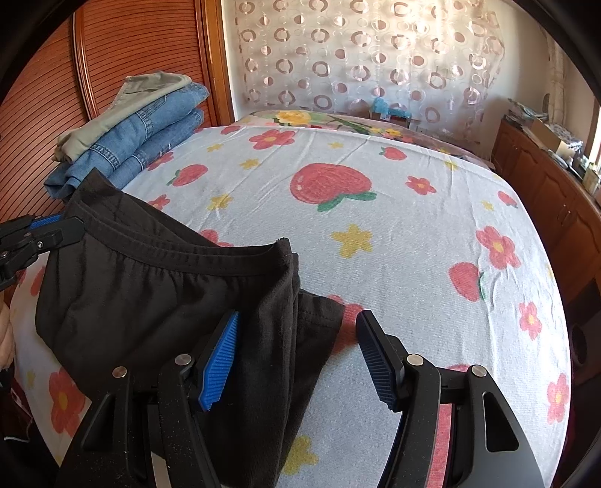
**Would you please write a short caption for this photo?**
Robot grippers handle a dark garment on a bed, with folded clothes stacked nearby.

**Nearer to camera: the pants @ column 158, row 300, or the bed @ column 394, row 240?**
The pants

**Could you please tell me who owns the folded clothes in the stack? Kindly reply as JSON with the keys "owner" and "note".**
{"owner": null, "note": "Sorry, the photo can't show who owns the folded clothes."}

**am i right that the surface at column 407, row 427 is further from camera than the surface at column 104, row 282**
No

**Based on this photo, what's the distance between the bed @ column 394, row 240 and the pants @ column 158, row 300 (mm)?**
About 163 mm

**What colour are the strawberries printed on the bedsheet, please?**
They are red.

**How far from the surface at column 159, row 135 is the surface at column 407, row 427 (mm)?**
About 382 mm

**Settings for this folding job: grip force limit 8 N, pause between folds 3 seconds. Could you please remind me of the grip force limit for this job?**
It is 8 N.

